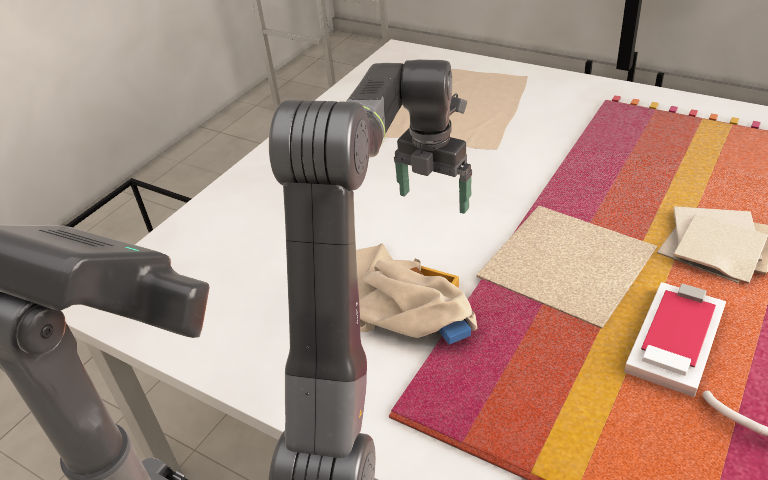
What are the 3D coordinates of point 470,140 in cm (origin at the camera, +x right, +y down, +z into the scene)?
(25.0, -28.8, 206.2)

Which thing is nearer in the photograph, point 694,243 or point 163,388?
point 694,243

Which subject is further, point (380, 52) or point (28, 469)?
point (380, 52)

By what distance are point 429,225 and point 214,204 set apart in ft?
1.95

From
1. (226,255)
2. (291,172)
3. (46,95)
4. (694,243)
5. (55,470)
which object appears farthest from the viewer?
(46,95)

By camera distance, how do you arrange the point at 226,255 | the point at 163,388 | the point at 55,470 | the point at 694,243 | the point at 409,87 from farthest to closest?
the point at 163,388 > the point at 55,470 > the point at 226,255 > the point at 694,243 > the point at 409,87

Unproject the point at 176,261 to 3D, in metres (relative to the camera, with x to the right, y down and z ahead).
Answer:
(-0.511, 0.053, 1.756)

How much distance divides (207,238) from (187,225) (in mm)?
88

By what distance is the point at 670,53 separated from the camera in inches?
139.68

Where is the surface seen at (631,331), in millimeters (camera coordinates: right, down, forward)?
(503, 186, 1449)

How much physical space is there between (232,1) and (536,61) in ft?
5.46

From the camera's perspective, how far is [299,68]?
4168mm

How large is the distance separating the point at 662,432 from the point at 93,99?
2.75 metres

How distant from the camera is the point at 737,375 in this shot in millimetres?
1345

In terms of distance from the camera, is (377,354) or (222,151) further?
(222,151)

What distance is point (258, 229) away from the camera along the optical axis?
1827 mm

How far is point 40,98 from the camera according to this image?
9.565 ft

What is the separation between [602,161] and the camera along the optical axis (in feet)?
6.27

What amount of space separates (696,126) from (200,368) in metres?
1.48

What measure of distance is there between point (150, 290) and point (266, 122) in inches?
131.00

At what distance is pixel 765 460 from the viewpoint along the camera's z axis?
1.21 m

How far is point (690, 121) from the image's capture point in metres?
2.02

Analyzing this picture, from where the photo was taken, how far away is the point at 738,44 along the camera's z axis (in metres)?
3.36
